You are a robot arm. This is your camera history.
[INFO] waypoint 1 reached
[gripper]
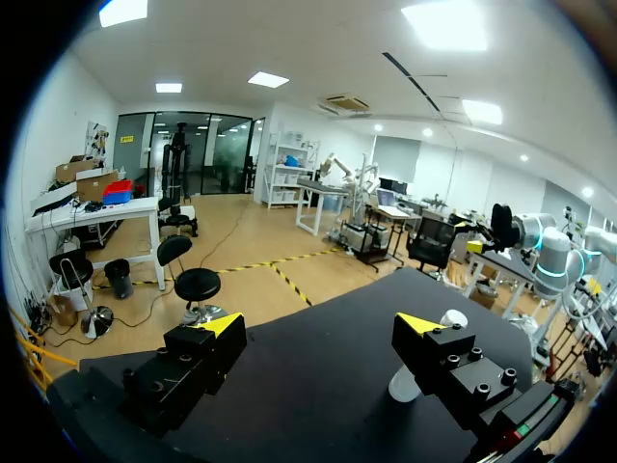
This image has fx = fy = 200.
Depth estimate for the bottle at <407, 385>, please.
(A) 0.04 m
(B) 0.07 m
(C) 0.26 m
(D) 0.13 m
(C) 0.26 m
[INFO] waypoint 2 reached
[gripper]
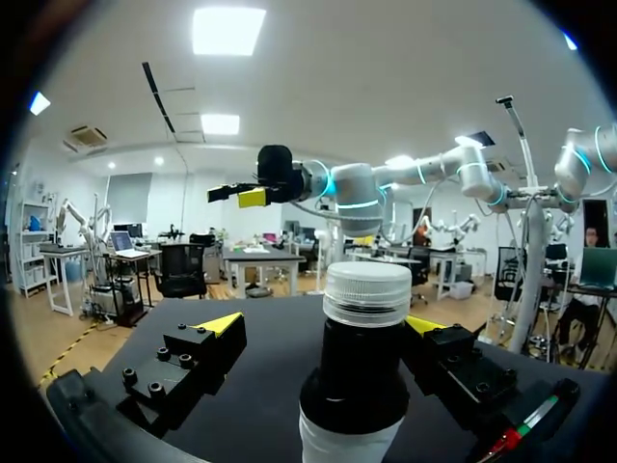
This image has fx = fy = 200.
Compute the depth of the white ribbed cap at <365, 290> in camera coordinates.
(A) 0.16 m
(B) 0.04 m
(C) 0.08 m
(C) 0.08 m
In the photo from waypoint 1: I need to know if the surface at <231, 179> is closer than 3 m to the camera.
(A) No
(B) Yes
(A) No
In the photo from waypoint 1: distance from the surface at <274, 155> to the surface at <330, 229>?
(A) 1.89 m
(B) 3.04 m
(A) 1.89 m
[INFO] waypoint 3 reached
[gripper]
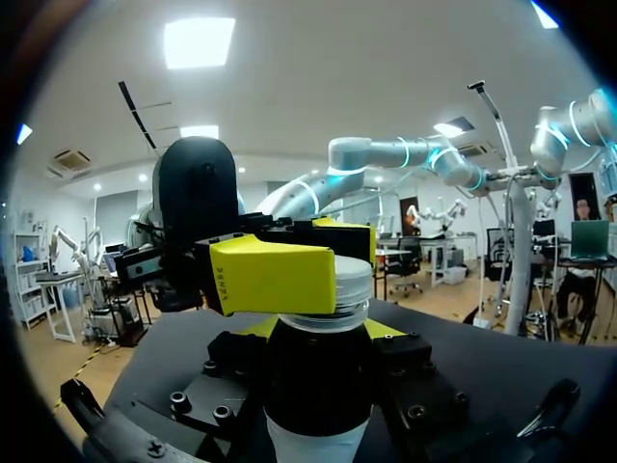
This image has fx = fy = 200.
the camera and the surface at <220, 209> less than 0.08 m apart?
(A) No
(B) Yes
(A) No
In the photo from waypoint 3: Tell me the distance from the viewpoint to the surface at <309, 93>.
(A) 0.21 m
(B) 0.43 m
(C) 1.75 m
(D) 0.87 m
(C) 1.75 m
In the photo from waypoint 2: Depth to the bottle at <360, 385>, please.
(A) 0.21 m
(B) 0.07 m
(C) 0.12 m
(B) 0.07 m
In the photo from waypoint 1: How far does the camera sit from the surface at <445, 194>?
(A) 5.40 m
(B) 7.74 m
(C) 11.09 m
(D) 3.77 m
(D) 3.77 m
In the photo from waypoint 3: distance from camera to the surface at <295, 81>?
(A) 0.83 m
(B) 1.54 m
(B) 1.54 m
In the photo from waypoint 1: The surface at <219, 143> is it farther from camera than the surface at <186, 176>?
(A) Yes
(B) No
(A) Yes
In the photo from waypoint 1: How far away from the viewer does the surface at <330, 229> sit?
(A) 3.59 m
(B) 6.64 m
(A) 3.59 m
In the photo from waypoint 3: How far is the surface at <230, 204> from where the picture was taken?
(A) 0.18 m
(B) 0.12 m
(A) 0.18 m
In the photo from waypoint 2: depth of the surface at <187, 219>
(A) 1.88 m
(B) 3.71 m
(B) 3.71 m
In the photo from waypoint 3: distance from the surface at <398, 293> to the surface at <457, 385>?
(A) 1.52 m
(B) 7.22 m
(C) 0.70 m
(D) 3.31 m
(D) 3.31 m
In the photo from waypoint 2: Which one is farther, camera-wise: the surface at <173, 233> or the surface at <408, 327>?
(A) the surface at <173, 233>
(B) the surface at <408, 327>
(A) the surface at <173, 233>
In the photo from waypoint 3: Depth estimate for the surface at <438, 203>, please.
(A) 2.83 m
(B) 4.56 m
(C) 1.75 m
(B) 4.56 m
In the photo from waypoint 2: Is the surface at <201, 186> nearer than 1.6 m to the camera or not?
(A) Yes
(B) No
(B) No
